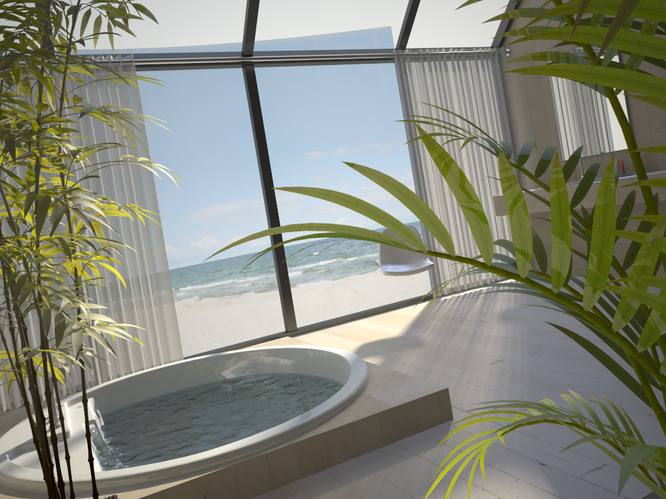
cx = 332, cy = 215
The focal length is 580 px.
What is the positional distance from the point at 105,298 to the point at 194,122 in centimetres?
1128

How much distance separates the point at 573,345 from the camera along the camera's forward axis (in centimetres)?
293

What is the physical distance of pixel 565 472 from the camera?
1.70 m

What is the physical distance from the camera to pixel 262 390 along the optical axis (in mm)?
2959

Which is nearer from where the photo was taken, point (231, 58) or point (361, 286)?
point (231, 58)

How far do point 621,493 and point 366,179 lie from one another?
13881 millimetres

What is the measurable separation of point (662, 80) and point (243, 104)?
1473 centimetres

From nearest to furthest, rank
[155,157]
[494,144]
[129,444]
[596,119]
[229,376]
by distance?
1. [494,144]
2. [129,444]
3. [229,376]
4. [596,119]
5. [155,157]

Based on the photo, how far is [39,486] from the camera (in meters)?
1.86

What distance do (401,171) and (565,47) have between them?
10690 millimetres

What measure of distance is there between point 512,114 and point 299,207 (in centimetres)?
1007

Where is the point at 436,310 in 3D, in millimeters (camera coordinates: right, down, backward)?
(781, 728, -4363)

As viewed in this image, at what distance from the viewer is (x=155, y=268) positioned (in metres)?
3.75

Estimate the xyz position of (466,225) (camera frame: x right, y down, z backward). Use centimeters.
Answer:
(114, 9, -493)

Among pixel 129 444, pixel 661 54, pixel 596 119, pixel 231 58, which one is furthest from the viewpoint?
pixel 596 119

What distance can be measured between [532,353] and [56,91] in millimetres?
3179

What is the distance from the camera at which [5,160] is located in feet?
4.44

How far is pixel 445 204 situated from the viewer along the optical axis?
4849 millimetres

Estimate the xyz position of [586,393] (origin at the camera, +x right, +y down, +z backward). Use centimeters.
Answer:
(100, 70, -227)

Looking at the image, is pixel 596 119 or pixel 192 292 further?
pixel 192 292

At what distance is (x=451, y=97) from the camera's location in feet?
16.3

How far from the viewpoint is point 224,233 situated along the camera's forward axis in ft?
47.4
